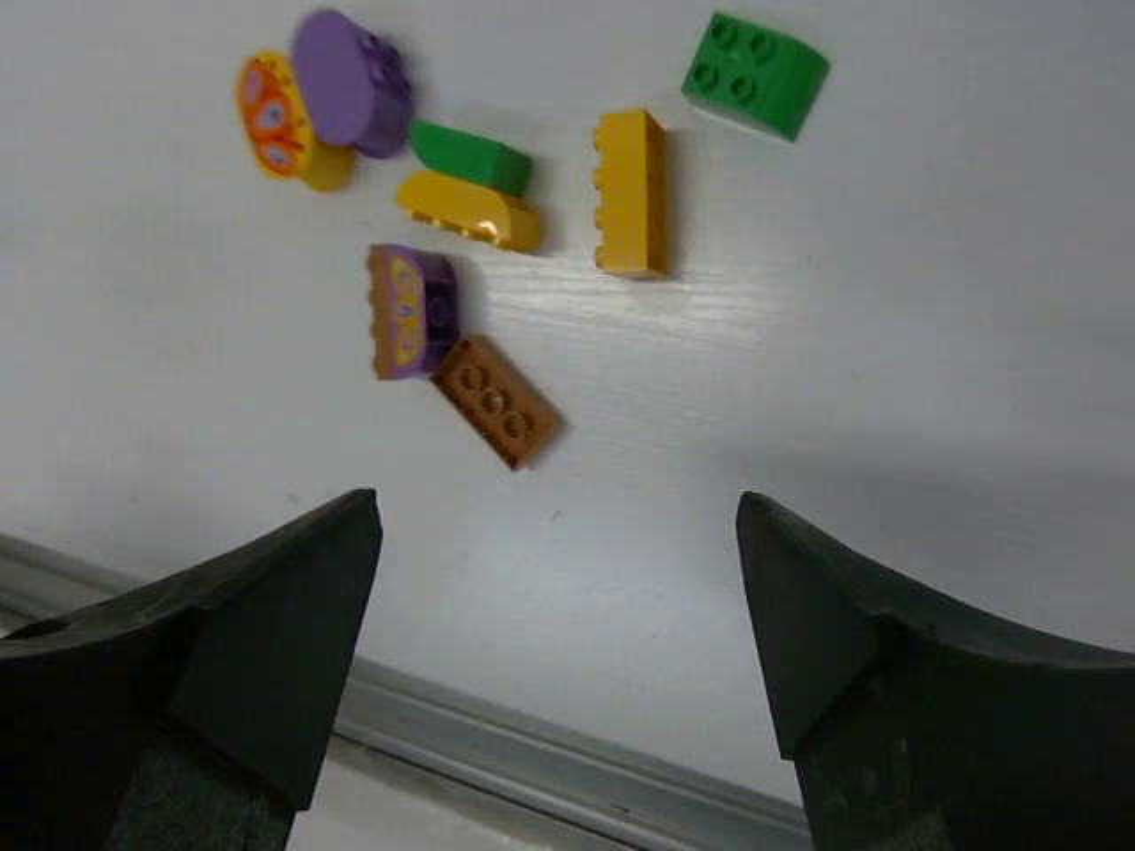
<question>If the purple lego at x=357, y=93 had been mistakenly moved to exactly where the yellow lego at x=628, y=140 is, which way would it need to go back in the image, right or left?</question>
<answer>left</answer>
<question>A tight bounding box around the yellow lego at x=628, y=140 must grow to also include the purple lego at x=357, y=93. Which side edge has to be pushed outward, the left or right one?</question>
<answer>left</answer>
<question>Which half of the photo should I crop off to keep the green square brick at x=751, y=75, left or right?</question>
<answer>left</answer>
